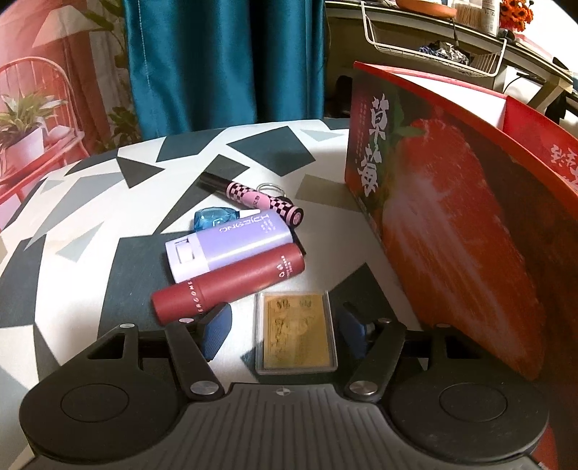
**Checking: how far is the point at column 274, row 299 from my camera right now?**
About 0.171 meters

**Tell me how far into the scene the point at column 238, row 378 sits, measured from the camera.**
About 0.135 meters

**Find the depth of the point at column 228, row 64.**
About 0.345 meters

